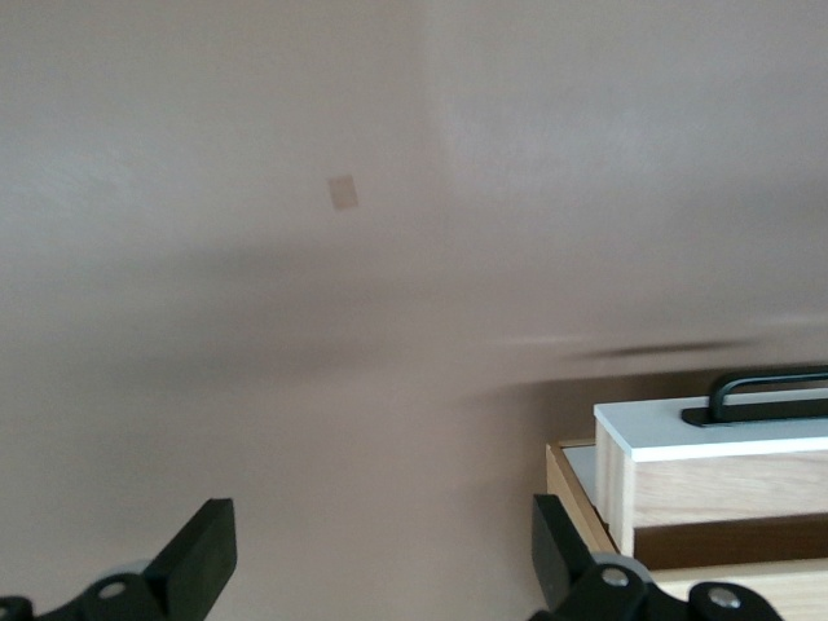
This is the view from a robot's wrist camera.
Q: Sideways move to line up with the drawer located at 705,445, please.
A) 20.2 cm to the left
B) 20.2 cm to the right
A: B) 20.2 cm to the right
Q: Estimate how much forward motion is left before the fingertips come level with the drawer located at 705,445.
A) 9.3 cm
B) 29.8 cm
C) 5.2 cm
D) 16.6 cm
A: D) 16.6 cm
